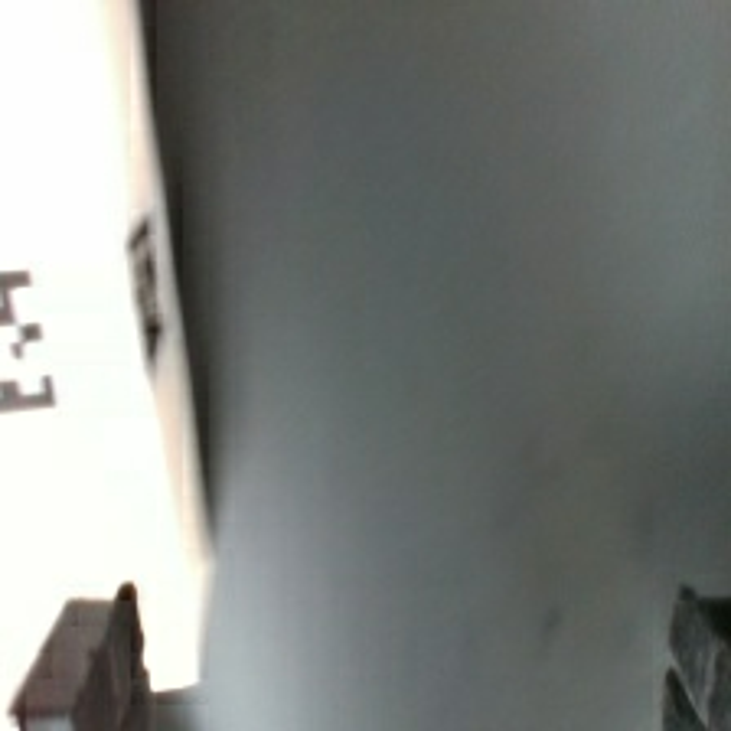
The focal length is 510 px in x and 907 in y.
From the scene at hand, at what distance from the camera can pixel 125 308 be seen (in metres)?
0.119

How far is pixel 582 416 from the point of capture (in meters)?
0.171

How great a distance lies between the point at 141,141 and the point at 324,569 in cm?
9.5

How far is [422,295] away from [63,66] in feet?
0.315

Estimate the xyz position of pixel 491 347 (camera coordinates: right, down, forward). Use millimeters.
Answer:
(38, -2, 162)

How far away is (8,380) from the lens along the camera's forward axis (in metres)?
0.120

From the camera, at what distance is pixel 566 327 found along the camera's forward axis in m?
0.163

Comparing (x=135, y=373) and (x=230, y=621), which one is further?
(x=230, y=621)

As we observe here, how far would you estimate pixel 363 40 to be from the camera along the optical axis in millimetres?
137

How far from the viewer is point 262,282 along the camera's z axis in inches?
5.91

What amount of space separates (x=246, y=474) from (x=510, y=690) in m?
0.110

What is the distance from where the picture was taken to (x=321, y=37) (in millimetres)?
136

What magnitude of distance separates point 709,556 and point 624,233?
0.084 meters

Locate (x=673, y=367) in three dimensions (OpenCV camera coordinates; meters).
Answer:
(0.099, 0.001, 0.169)

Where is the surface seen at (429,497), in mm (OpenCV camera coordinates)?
(20, 26, 173)

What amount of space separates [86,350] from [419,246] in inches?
3.47

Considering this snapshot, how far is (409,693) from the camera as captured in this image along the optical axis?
0.192 meters

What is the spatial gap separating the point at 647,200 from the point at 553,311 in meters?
0.032

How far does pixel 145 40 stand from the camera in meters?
0.131

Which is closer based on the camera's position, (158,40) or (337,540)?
(158,40)
